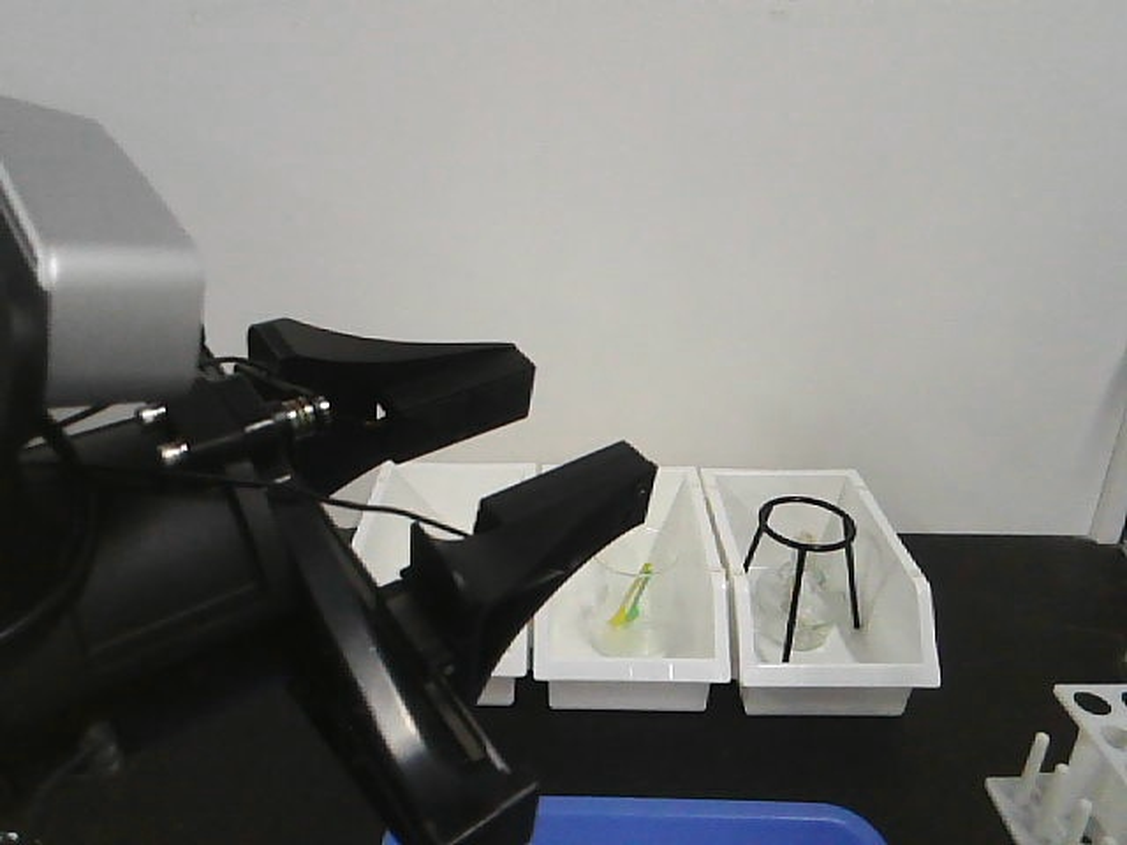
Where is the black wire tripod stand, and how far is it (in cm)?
(761, 516), 85.8 cm
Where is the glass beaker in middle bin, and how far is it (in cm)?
(633, 629), 80.5 cm
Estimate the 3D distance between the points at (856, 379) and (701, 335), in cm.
16.9
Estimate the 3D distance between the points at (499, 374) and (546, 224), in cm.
61.1
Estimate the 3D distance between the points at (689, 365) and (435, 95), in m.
0.352
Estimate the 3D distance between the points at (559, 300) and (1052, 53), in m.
0.484
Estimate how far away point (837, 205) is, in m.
0.817
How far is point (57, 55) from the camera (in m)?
0.764
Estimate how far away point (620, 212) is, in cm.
81.8
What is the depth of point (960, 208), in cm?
81.7
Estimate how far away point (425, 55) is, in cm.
76.6
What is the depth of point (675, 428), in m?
0.907
